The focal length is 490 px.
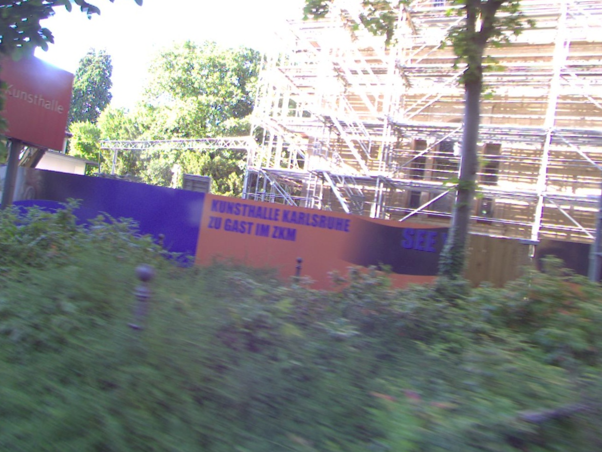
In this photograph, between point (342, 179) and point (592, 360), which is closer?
point (592, 360)

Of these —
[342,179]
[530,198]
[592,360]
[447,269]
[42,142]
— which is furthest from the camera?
[342,179]

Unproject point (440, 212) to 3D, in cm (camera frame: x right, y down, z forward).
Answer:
(555, -51, 2035)

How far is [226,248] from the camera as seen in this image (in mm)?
9443

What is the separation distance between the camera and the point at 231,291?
5955 millimetres

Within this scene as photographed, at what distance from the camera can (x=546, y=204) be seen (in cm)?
1855

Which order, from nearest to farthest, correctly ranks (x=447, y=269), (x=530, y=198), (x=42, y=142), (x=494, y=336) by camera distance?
(x=494, y=336), (x=447, y=269), (x=42, y=142), (x=530, y=198)

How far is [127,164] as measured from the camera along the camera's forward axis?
150ft

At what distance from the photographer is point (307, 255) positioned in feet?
30.5

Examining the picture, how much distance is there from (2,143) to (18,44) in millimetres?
840

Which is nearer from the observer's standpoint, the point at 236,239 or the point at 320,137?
the point at 236,239

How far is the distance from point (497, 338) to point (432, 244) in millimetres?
4279

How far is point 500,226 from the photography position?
19.0 meters

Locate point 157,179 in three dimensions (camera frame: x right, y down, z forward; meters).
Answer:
(-13.20, -4.14, 44.42)

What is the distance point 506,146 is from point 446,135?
7.42 ft

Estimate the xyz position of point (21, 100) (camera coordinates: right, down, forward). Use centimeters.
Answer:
(-462, -200, 779)

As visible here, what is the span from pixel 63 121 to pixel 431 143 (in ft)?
49.0

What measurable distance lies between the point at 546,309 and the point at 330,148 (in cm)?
1355

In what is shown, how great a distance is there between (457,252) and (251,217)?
12.6ft

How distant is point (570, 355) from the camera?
179 inches

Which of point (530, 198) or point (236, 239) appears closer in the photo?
point (236, 239)

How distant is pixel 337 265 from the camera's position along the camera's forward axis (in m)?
9.24

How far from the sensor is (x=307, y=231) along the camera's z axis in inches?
368
